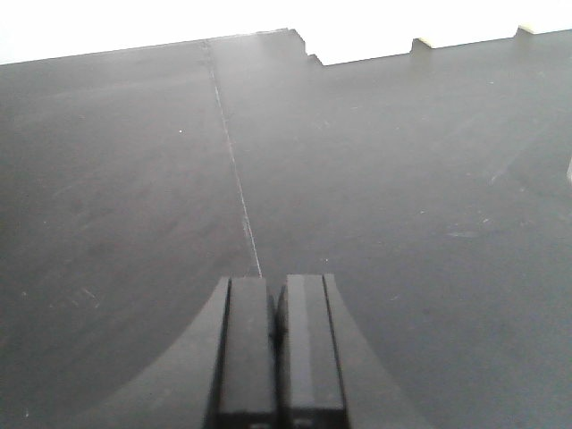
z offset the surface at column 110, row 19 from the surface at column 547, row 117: 24.5 centimetres.
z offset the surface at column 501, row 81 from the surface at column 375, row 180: 14.2 centimetres.
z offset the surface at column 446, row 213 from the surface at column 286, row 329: 25.5 centimetres.
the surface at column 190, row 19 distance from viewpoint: 72.6 centimetres.
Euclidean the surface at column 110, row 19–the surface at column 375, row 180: 54.0 centimetres.
